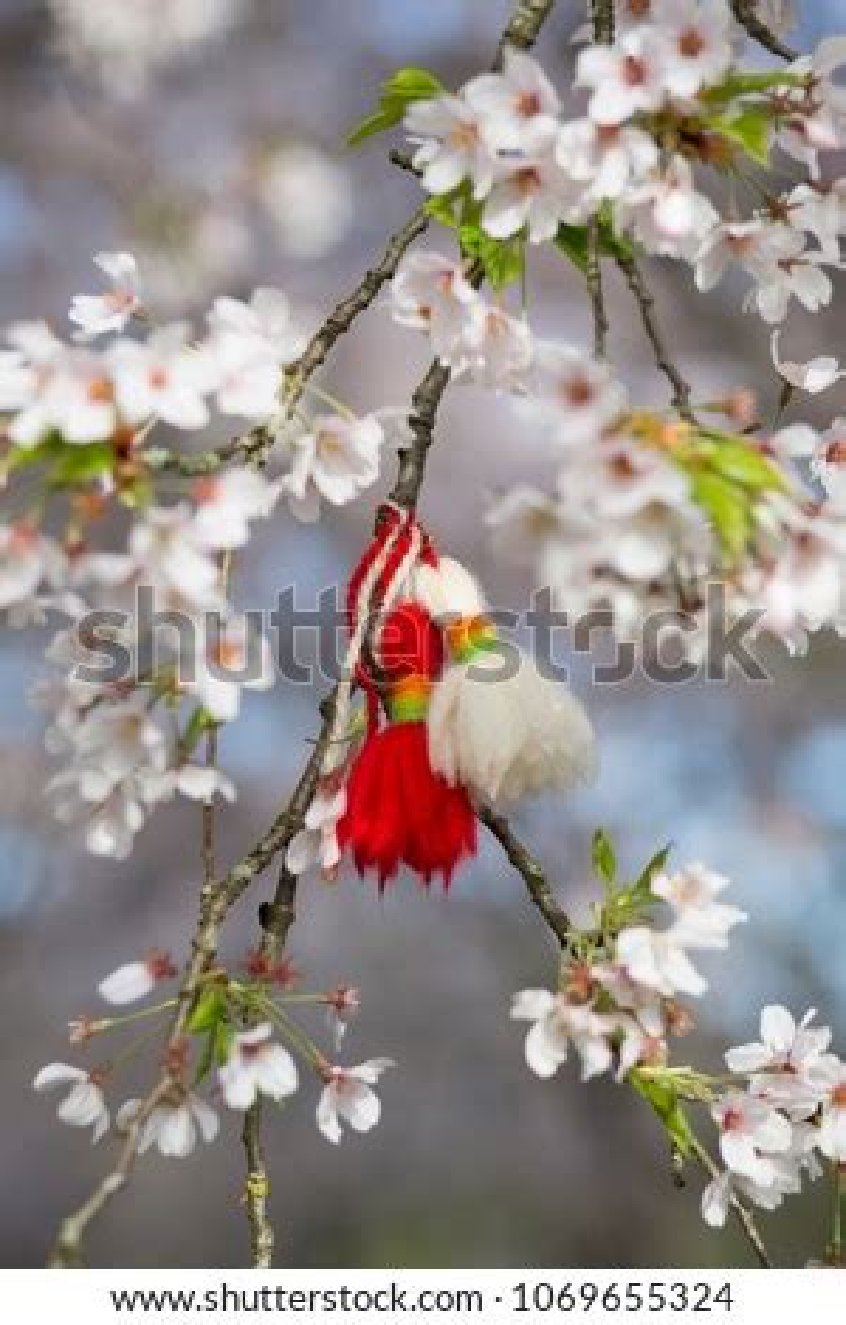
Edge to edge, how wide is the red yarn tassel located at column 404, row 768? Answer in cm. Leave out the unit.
2.8
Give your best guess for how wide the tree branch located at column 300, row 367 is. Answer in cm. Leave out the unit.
0.6
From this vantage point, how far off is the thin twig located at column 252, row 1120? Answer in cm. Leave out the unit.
83.8
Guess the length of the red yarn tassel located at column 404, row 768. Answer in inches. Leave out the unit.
2.9
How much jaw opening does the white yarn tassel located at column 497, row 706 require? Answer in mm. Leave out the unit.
34
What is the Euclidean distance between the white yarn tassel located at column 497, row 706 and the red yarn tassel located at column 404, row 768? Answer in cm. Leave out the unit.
3.4
